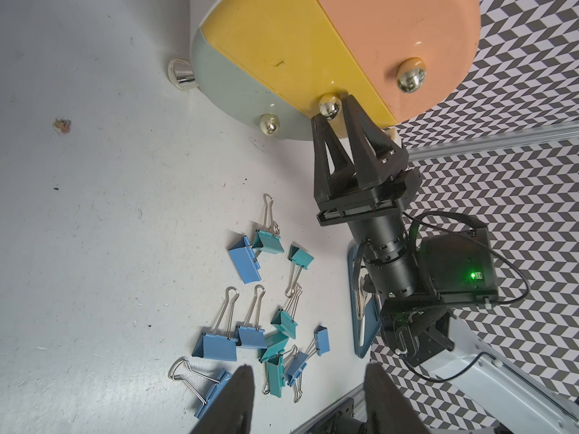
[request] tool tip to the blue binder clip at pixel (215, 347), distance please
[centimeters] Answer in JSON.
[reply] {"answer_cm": 22.3}
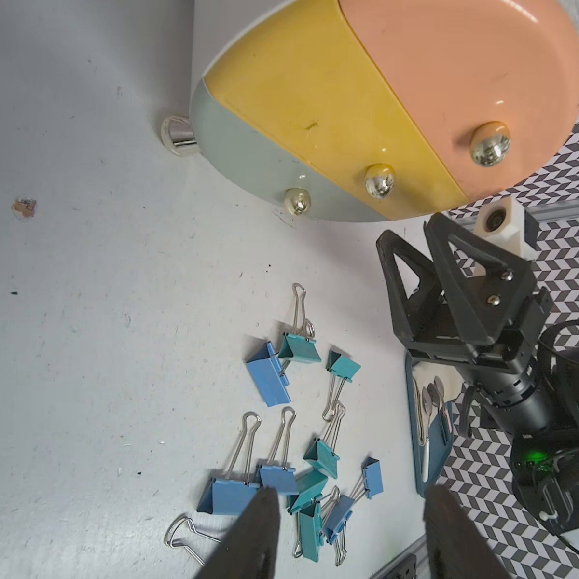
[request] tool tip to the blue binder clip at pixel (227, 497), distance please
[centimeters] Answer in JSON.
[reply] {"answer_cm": 22.4}
